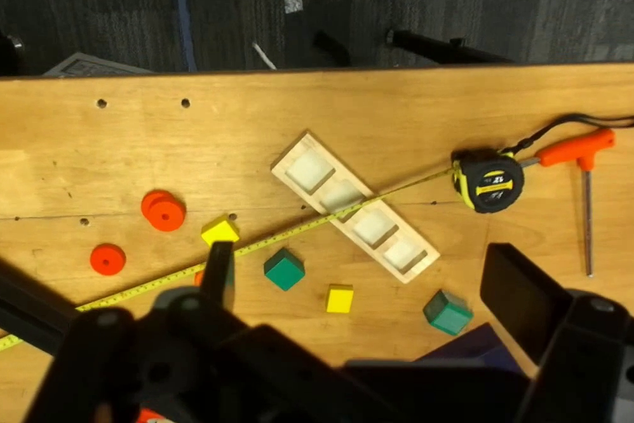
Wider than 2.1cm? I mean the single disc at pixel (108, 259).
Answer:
Yes
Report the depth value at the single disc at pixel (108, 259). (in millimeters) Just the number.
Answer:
509
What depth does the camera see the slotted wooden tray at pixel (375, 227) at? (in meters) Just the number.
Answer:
0.516
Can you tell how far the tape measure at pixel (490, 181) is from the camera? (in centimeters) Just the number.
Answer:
46.7
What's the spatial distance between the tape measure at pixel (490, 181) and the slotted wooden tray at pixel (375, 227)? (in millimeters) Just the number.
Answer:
125
